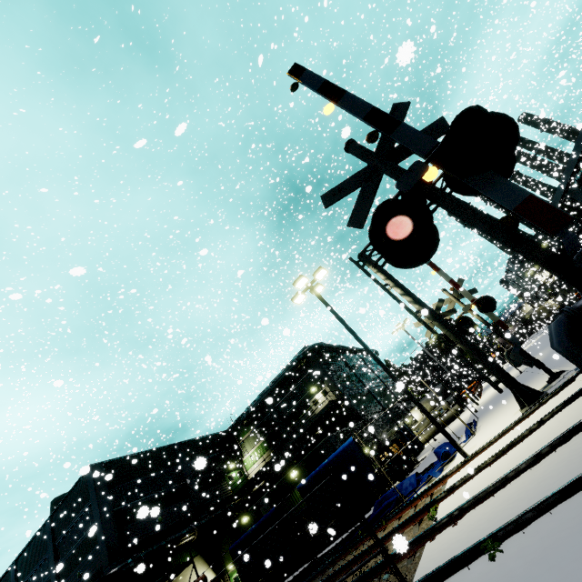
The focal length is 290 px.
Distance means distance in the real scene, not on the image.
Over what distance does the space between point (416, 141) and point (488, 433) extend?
1217cm

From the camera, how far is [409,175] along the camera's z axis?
371 cm

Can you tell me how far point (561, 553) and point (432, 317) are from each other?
973 centimetres

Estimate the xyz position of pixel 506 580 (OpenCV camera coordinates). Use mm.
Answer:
(2499, 3351, 3367)

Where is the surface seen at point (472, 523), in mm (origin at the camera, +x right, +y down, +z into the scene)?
(3375, 4323, 5414)

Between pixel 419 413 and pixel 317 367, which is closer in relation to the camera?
pixel 317 367

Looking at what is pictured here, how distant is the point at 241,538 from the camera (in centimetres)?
1538

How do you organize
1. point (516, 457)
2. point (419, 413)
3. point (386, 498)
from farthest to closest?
point (419, 413), point (386, 498), point (516, 457)

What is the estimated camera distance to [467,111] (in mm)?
3121

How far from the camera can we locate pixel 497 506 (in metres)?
5.24

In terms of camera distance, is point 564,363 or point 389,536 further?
point 564,363

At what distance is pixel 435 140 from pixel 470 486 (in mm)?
8170

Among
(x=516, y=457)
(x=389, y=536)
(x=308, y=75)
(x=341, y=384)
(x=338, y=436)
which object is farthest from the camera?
(x=341, y=384)

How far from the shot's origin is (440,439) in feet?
80.6

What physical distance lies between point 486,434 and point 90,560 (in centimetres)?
2998

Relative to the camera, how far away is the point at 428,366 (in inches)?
2562

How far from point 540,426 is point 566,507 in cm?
447

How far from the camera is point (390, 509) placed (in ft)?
40.1

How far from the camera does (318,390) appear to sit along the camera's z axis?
2912cm

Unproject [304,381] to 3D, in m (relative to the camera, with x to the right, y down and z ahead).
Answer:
(1.52, 10.46, 33.62)

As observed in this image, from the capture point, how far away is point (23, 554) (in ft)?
93.6

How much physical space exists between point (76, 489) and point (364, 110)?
35.5 m

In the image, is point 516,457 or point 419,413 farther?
point 419,413
